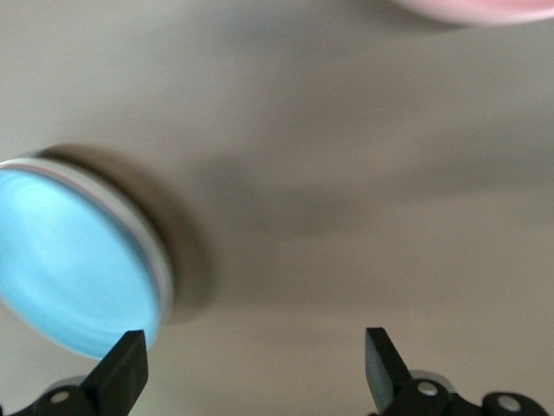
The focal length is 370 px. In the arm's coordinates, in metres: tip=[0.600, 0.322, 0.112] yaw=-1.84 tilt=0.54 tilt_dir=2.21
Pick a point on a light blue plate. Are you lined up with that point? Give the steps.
Light blue plate: pixel (56, 256)
Where the gripper would land: (323, 201)
Error right in the picture ~ -0.231 m
Error up in the picture ~ -0.078 m
Picture right, in the arm's axes = (cos(yaw), sin(yaw)) = (cos(-1.84), sin(-1.84)) = (-0.266, -0.964)
Picture up, in the arm's axes = (-sin(yaw), cos(yaw)) = (0.964, -0.266)
Move = error right * picture right + error up * picture up = -0.231 * (-0.266, -0.964) + (-0.078) * (0.964, -0.266) = (-0.014, 0.243) m
Target = tip + move = (0.600, 0.322) + (-0.014, 0.243) = (0.586, 0.565) m
Length of the move = sqrt((-0.014)**2 + 0.243**2) = 0.243 m
Lined up (within 0.02 m)? 0.243 >= 0.02, so no
